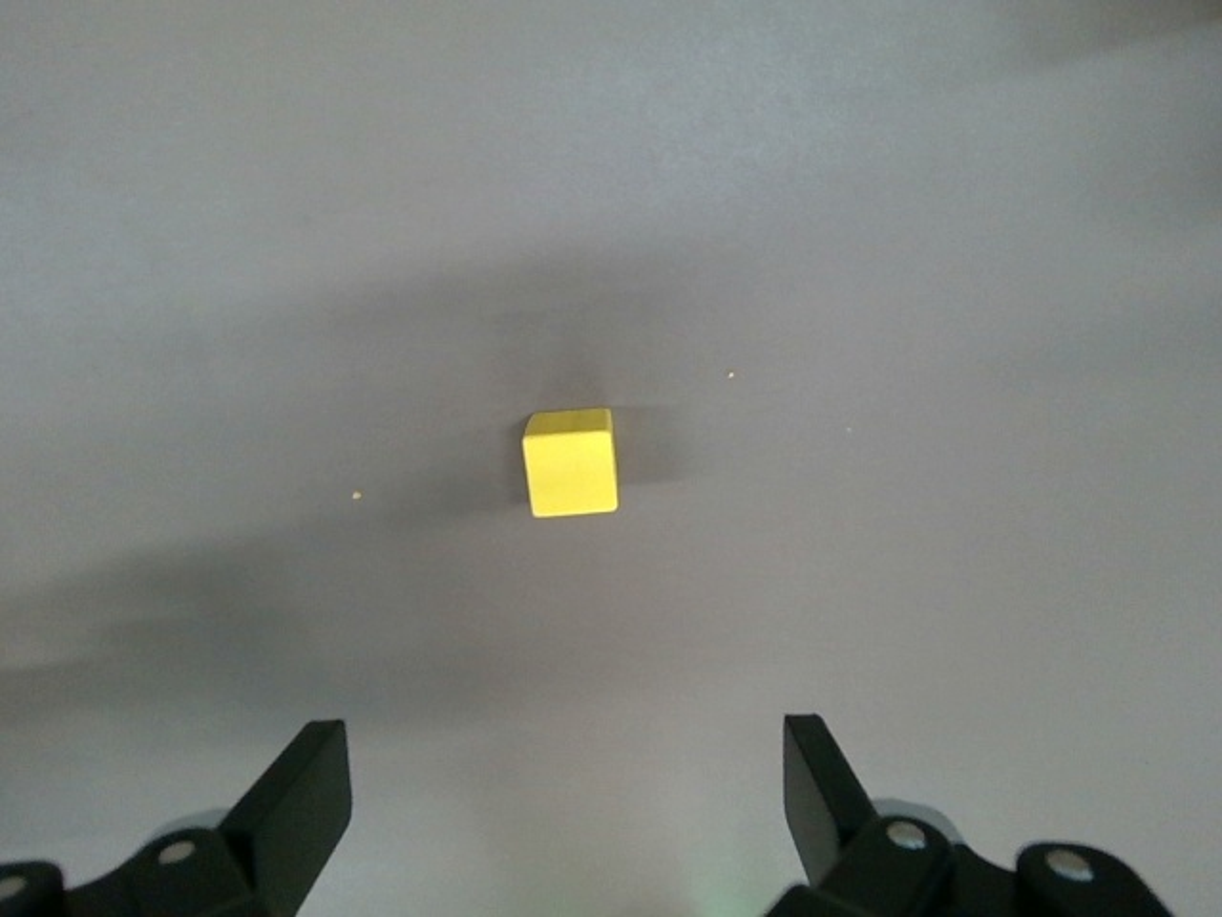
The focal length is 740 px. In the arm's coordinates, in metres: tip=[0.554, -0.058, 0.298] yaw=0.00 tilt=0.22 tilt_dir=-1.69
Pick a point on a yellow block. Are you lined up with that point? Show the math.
Yellow block: at (566, 444)
Spot straight below the gripper: (605, 395)
Error right in the picture ≈ -0.021 m
Error up in the picture ≈ -0.016 m
Picture right, in the arm's axes = (cos(yaw), sin(yaw)) = (cos(0.00), sin(0.00)) = (1.000, 0.000)
Picture up, in the arm's axes = (-sin(yaw), cos(yaw)) = (0.000, 1.000)
Move = error right × picture right + error up × picture up = -0.021 × (1.000, 0.000) + (-0.016) × (0.000, 1.000) = (-0.021, -0.016) m
Goal = tip + move = (0.554, -0.058) + (-0.021, -0.016) = (0.533, -0.074) m
Distance to move = √((-0.021)² + (-0.016)²) = 0.026 m
Lined up (within 0.02 m)? 0.026 ≥ 0.02, so no
